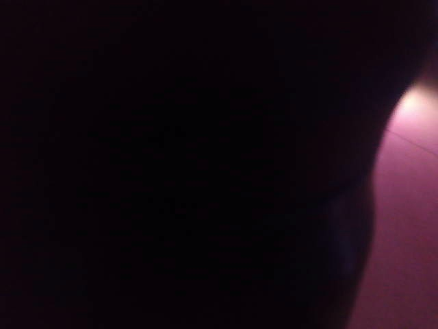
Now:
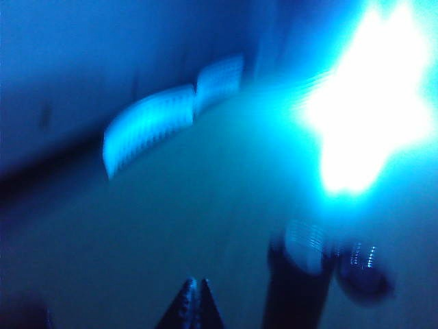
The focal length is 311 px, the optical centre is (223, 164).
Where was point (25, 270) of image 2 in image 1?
out of view
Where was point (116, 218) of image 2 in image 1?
out of view
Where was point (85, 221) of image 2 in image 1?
out of view
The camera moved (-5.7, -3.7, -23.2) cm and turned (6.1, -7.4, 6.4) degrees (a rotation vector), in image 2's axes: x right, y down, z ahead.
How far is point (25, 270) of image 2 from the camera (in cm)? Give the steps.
Match in image 1: out of view, so can't triangulate
Estimated depth: about 54.8 cm
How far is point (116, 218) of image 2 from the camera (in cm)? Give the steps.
Match in image 1: out of view, so can't triangulate
Estimated depth: about 68.0 cm
